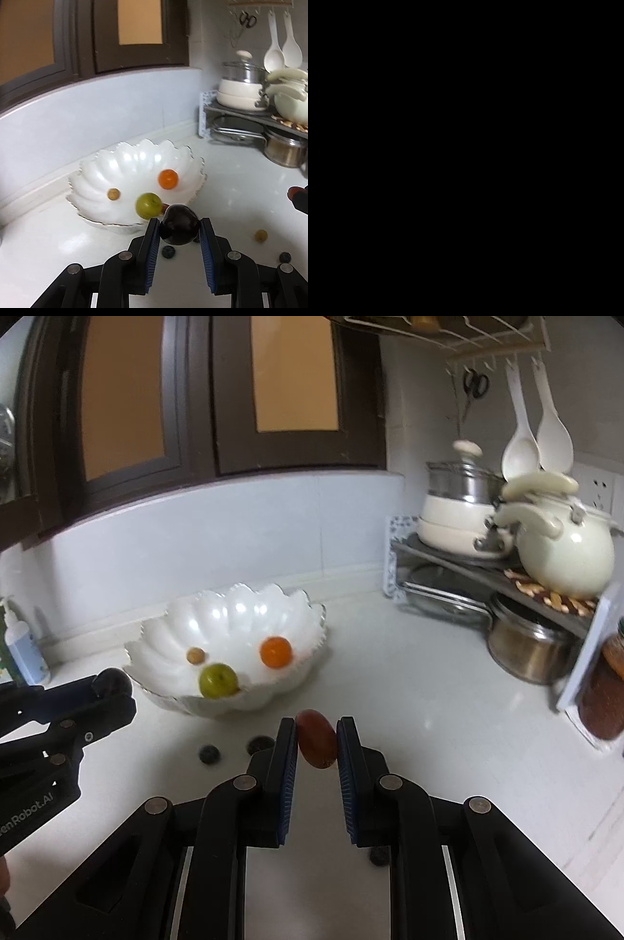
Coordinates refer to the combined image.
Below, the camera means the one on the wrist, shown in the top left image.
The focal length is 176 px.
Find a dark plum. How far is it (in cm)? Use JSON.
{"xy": [180, 225], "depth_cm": 11.0}
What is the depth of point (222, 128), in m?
0.504
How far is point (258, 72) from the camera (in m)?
0.411
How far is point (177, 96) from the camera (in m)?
0.532
